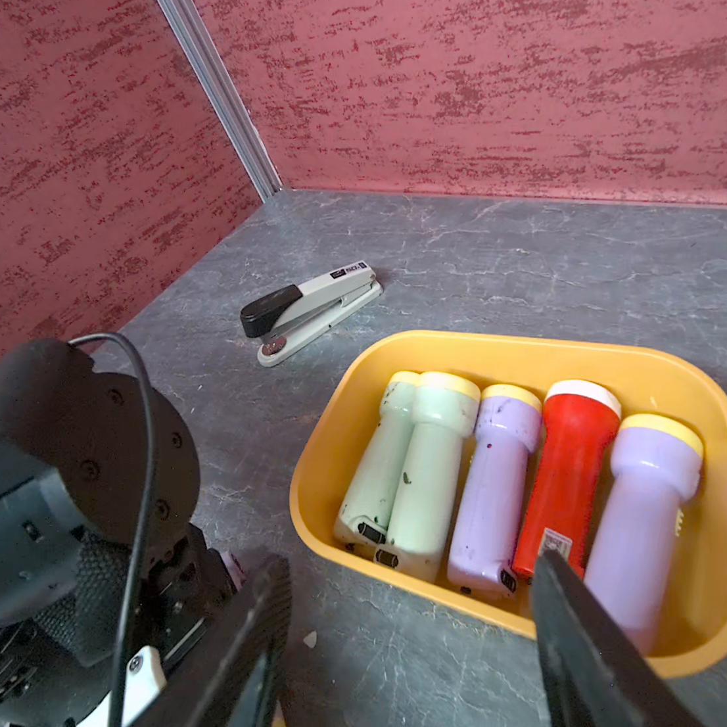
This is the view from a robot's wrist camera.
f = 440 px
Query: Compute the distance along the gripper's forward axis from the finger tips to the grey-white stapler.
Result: Still 35.5 cm.
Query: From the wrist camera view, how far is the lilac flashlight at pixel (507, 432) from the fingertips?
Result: Estimated at 20.6 cm.
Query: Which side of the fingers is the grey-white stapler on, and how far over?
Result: That's 12.1 cm to the left.
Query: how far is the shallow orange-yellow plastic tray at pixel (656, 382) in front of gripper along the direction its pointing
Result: 17.1 cm forward.
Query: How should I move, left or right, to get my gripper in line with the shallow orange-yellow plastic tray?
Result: Right, no doubt.
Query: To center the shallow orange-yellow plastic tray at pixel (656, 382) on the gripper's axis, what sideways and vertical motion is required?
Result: You'd move 15.4 cm to the right and 6.2 cm down.
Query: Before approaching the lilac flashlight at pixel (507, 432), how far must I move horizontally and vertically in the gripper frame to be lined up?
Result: The in-plane displacement from the gripper axis to the lilac flashlight at pixel (507, 432) amounts to 6.5 cm to the right and 9.7 cm down.
